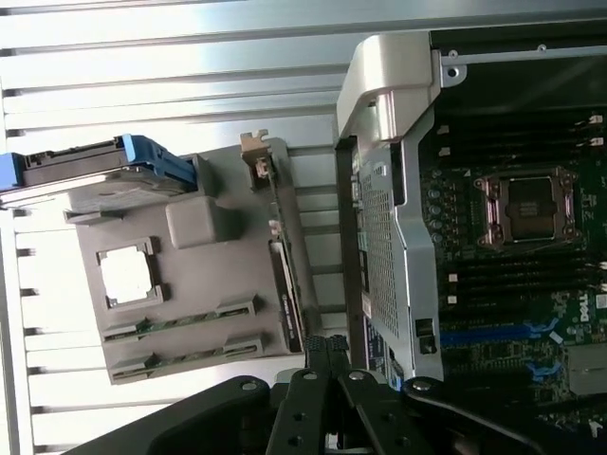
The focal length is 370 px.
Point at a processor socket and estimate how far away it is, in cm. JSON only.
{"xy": [527, 203], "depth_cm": 35.4}
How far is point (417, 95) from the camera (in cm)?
20.6
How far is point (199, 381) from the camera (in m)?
0.37
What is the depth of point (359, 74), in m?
0.21
